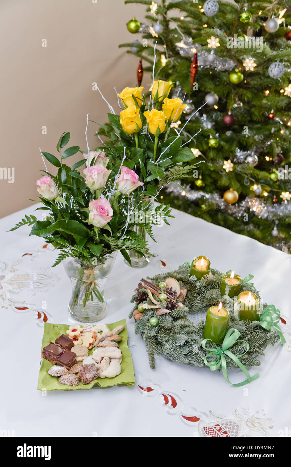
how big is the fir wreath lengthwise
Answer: Looks like 0.35 m.
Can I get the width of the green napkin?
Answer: 0.19 m or so.
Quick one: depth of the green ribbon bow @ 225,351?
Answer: Its depth is about 1.26 m.
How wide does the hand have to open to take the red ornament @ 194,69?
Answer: 0.03 m or so.
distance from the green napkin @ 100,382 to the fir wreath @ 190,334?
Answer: Around 0.23 m.
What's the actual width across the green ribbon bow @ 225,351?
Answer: Roughly 0.10 m.
